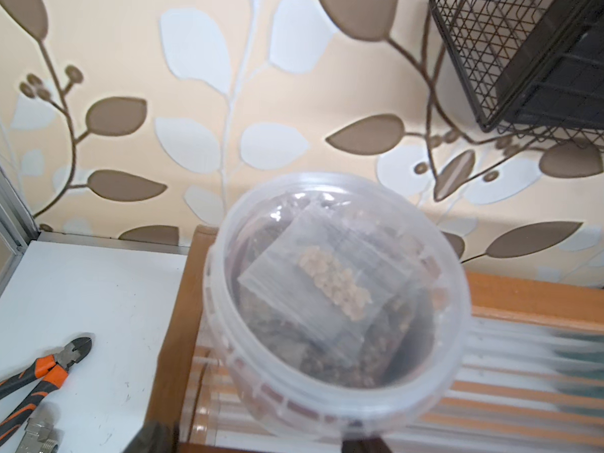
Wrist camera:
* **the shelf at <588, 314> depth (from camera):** 181 mm
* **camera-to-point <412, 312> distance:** 89 mm
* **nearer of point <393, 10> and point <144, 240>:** Point <393, 10>
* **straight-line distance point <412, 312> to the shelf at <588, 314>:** 144 mm
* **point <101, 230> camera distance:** 499 mm
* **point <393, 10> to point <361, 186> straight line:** 274 mm
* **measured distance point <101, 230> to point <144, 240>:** 67 mm
